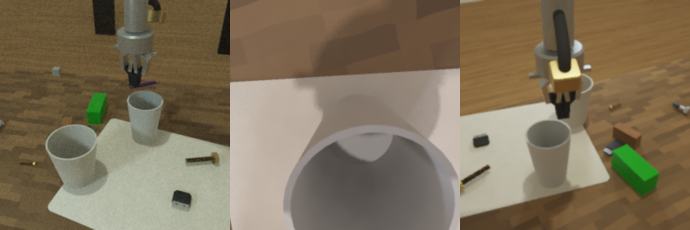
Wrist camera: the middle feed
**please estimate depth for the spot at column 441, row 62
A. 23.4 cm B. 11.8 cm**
A

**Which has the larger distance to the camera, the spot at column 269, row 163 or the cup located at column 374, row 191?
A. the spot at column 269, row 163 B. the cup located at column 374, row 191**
A

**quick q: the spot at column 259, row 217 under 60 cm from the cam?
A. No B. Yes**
B

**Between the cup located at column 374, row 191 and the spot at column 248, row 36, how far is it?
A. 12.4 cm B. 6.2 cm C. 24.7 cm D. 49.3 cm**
A

